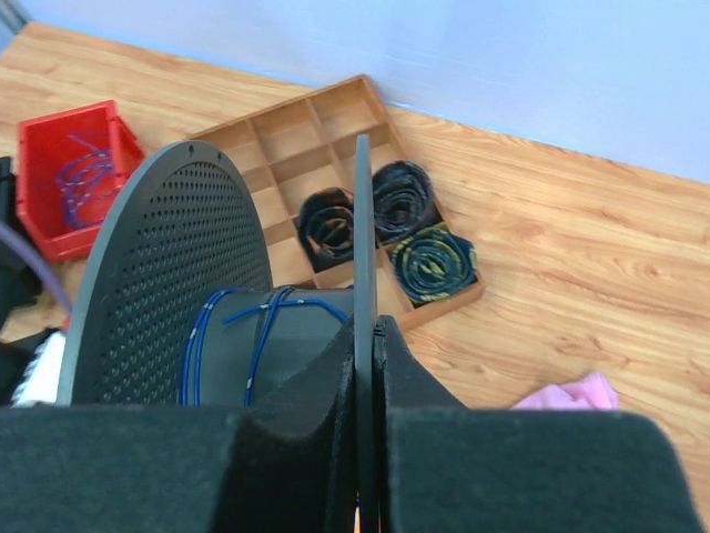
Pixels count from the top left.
The raised spool at x=170, y=254 is how far from the camera? [centimetres] Roughly is fine. Around 15 cm
What distance is pixel x=265, y=253 from the camera at? [centimetres] Roughly is fine. Around 22 cm
what is distance of pixel x=419, y=38 to the camera
[centimetres] Roughly is fine. Around 57 cm
Pixel x=156, y=399 is less than 9 cm from camera, true? No
what is distance of pixel x=30, y=131 to the camera
[centimetres] Roughly is fine. Around 63 cm
From where this photo was taken, how far away is pixel x=486, y=138? [centimetres] Roughly is fine. Around 66 cm
Compute the depth of pixel x=409, y=304 in camera coordinates. [centimetres] Roughly is fine. Around 52 cm
How far back from the lens is pixel x=348, y=283? [centimetres] Roughly is fine. Around 58 cm
